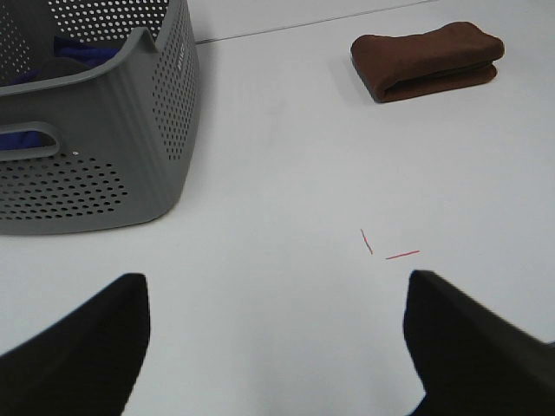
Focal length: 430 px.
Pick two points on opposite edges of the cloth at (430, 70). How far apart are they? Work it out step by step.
Real span ≈ 8.5 cm
Edges: (425, 32), (433, 92)
Span in the image = √((433 − 425)² + (92 − 32)²) = 61 px
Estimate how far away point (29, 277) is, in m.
0.427
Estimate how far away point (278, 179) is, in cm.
49.1
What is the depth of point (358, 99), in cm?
57.7
